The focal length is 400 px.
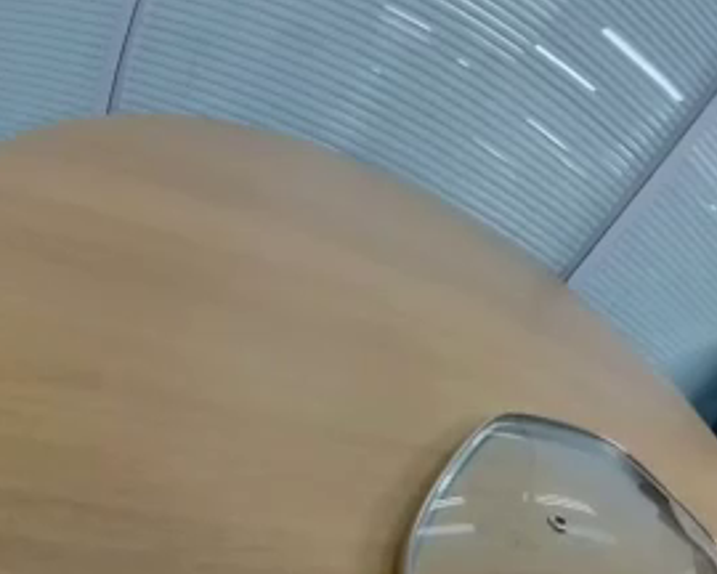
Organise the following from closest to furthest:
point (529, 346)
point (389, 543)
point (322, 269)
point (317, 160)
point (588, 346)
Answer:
point (389, 543)
point (322, 269)
point (529, 346)
point (588, 346)
point (317, 160)

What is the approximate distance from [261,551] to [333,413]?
7.2 centimetres

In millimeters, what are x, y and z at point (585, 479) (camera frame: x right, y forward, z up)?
(137, 196, -108)

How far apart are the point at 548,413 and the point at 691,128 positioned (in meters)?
0.81

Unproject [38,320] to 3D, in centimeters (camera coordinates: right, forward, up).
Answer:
(-12.7, 14.3, -0.4)

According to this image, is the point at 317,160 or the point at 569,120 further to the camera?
the point at 569,120

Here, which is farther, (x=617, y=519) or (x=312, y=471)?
(x=617, y=519)

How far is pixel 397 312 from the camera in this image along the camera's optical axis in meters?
0.28

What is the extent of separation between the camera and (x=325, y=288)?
26.2cm

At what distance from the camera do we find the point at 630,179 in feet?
2.48

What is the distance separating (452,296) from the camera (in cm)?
36.4

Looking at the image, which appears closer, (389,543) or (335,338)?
(389,543)

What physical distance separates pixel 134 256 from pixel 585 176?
825 millimetres

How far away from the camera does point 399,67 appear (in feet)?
2.44

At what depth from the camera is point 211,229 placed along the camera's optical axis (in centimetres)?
26.7

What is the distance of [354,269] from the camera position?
31.0 cm

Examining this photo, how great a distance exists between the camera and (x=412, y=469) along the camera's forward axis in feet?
0.51

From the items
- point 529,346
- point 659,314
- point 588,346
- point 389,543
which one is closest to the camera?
point 389,543

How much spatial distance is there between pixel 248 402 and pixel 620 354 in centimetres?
57.6

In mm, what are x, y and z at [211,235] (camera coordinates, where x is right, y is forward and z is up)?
(-92, 261, 35)

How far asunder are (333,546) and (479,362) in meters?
0.19

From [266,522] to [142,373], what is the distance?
0.07 meters

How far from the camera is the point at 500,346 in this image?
12.57 inches
